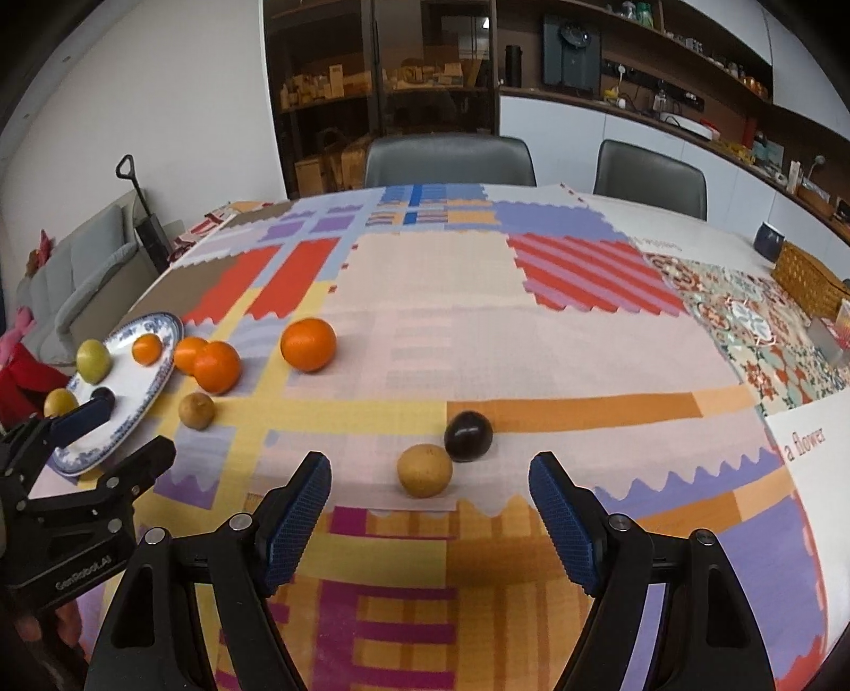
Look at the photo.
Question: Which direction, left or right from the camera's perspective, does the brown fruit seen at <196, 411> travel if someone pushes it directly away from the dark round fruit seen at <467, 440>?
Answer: Left

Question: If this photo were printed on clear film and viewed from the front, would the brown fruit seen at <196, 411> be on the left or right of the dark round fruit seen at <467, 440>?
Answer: Left

